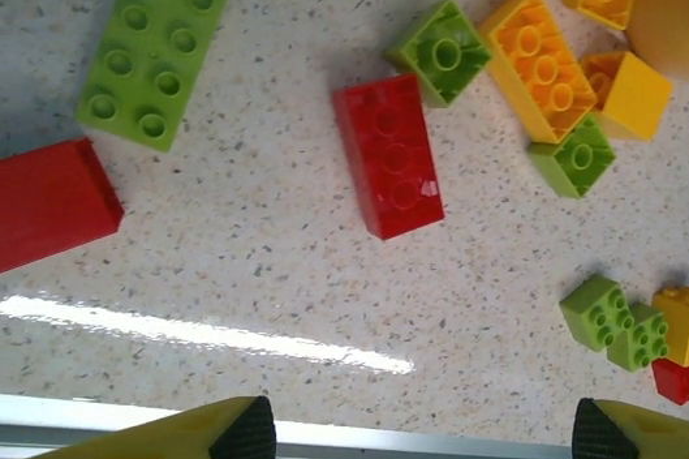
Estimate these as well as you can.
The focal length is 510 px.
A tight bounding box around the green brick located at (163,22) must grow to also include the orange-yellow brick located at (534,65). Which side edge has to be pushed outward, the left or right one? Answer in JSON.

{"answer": "right"}

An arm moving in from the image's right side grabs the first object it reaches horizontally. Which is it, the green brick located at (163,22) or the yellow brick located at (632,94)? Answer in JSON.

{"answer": "the yellow brick"}

